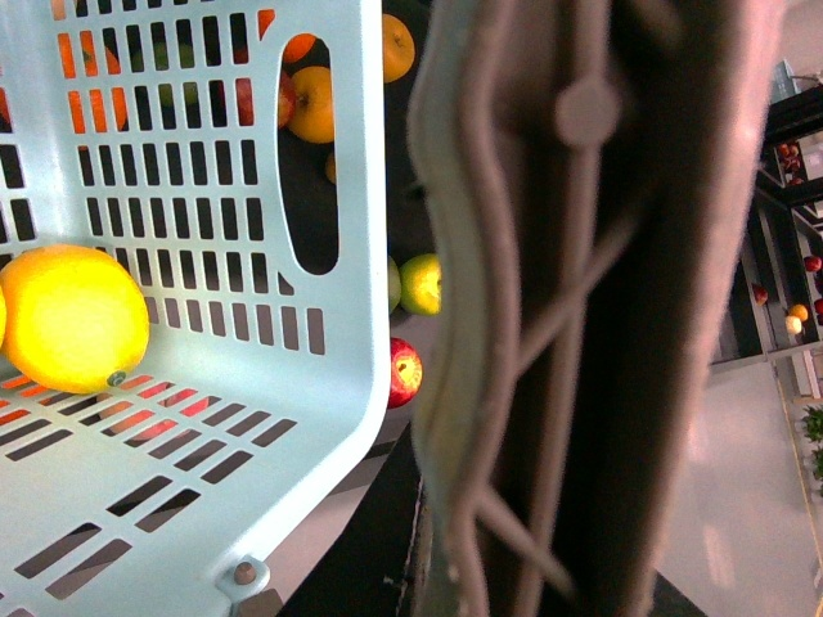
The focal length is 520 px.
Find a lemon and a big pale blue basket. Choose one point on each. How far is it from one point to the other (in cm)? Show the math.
Lemon: at (72, 319), depth ≈ 24.4 cm
Big pale blue basket: at (257, 424), depth ≈ 24.2 cm
Difference across the image ≈ 10.3 cm
Depth difference = 24.4 − 24.2 = 0.2 cm
Distance = √(difference across the image² + depth difference²) = √(10.3² + 0.2²) = 10.3 cm
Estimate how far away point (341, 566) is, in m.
0.066
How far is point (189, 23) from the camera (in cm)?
24.0
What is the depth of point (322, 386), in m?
0.254
